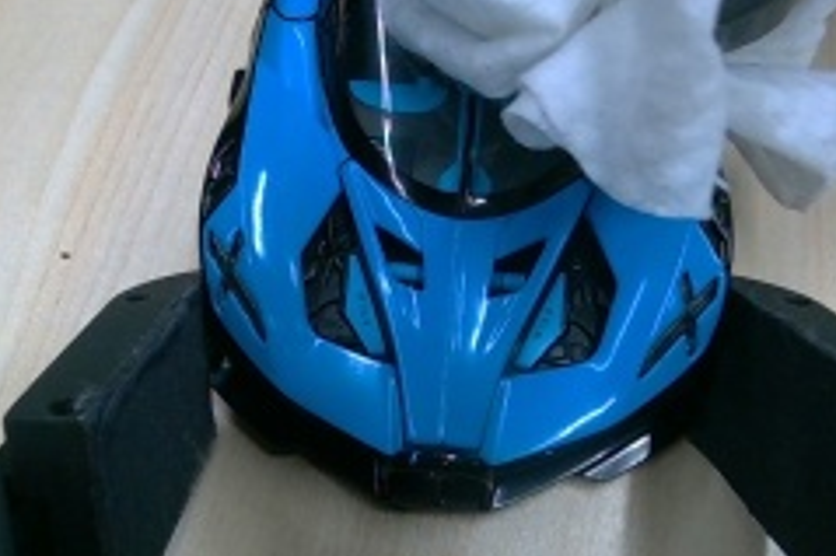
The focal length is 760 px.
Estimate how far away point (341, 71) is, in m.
0.088
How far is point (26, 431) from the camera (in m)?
0.058
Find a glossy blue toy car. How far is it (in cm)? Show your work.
Position in the image: (463, 316)
Opposite edges: (226, 129), (721, 293)
Size in pixels = √((721 − 226)² + (293 − 129)²) = 521 px
Actual size ≈ 5.9 cm
Distance = focal length × actual size / size in pixels = 760 × 5.9 / 521 = 8.6 cm
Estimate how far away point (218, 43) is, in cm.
14.1
